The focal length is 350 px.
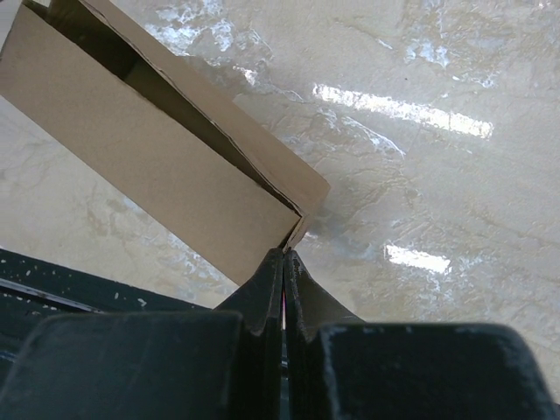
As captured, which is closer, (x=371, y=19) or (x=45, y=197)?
(x=371, y=19)

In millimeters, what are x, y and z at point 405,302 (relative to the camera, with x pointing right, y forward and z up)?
(91, 264, -67)

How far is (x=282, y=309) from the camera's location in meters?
0.088

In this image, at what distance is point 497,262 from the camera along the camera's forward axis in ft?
0.815

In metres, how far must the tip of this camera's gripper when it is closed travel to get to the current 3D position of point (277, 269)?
0.033

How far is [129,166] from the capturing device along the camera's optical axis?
0.571 feet

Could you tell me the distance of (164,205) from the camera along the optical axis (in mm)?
175

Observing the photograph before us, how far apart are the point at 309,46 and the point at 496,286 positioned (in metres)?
0.221

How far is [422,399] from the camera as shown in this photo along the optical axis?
2.9 centimetres

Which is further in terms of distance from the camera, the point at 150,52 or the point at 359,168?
the point at 359,168

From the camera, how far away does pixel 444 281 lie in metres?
0.256

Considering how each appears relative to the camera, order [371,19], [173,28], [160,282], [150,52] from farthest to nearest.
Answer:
[160,282] → [173,28] → [371,19] → [150,52]

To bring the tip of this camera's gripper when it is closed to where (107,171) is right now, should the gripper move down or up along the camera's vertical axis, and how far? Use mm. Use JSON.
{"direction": "up", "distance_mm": 40}

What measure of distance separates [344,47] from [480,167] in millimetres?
127

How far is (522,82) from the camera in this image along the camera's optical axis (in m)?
0.225

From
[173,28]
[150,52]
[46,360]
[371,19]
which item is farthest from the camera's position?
[173,28]

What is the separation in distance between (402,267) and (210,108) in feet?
0.585

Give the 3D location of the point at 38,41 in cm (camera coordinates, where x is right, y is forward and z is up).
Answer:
(-12.4, 16.9, 8.6)

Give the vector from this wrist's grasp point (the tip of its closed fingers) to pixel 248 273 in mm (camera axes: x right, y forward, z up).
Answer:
(-18, 25, -11)

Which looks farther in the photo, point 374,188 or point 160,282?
point 160,282

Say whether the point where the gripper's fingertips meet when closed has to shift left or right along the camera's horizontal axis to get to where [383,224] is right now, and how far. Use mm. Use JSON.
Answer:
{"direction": "right", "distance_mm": 73}

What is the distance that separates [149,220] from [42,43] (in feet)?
0.475

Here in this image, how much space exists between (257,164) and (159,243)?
159 millimetres

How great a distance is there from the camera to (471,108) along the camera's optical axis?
0.763 ft

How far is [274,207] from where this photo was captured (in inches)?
6.53

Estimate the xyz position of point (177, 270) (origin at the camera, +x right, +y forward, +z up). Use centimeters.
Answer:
(-9.2, 28.8, -4.6)

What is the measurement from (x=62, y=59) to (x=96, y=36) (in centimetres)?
4.0
